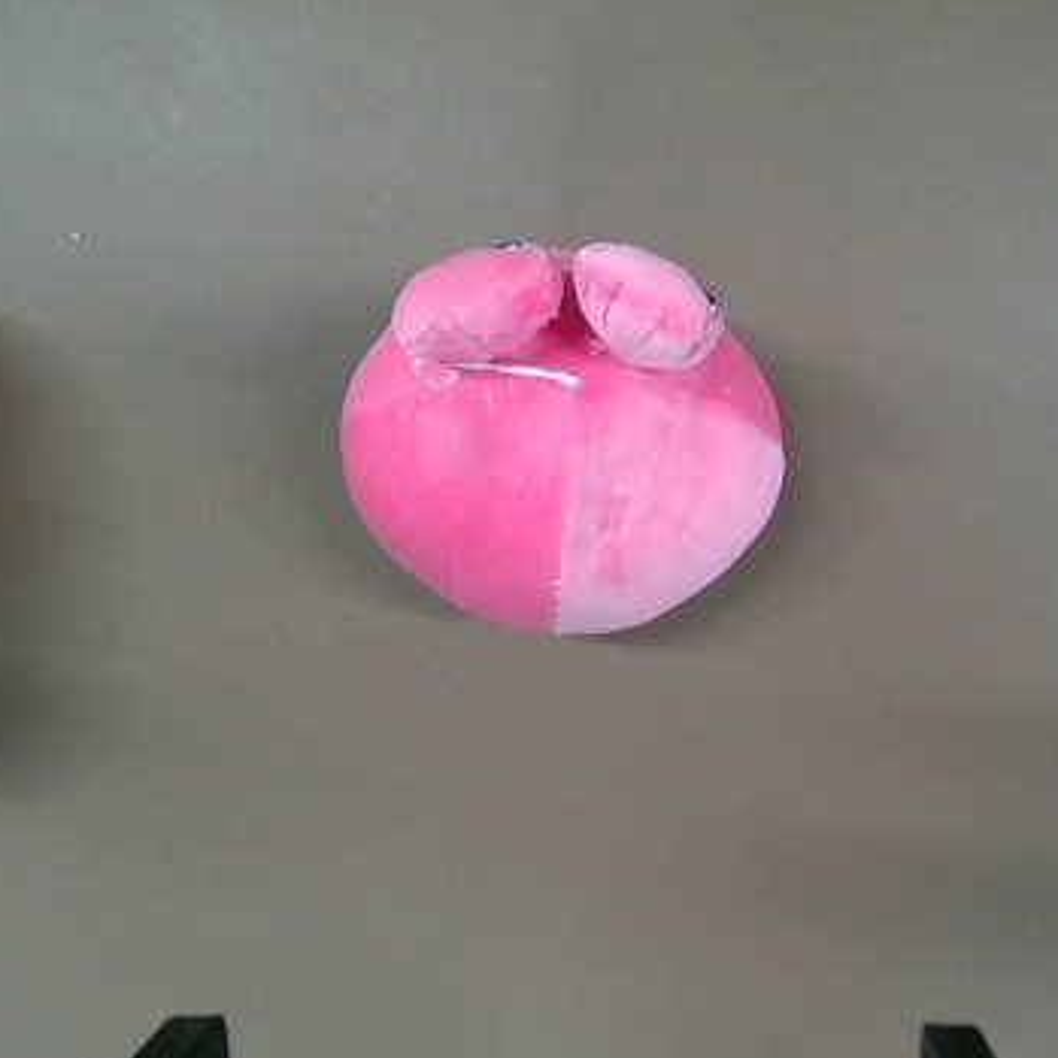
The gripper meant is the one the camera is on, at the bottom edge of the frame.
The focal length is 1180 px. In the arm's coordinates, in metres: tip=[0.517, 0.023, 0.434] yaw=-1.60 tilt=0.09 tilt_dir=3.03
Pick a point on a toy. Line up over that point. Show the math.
Toy: at (559, 425)
Where the gripper would land: (637, 605)
Error right in the picture ≈ -0.027 m
Error up in the picture ≈ 0.077 m
Picture right, in the arm's axes = (cos(yaw), sin(yaw)) = (cos(-1.60), sin(-1.60)) = (-0.029, -1.000)
Picture up, in the arm's axes = (-sin(yaw), cos(yaw)) = (1.000, -0.029)
Move = error right × picture right + error up × picture up = -0.027 × (-0.029, -1.000) + 0.077 × (1.000, -0.029) = (0.078, 0.025) m
Goal = tip + move = (0.517, 0.023) + (0.078, 0.025) = (0.595, 0.048) m
Distance to move = √(0.078² + 0.025²) = 0.082 m
Lined up before the move (within 0.02 m)? 0.082 ≥ 0.02, so no
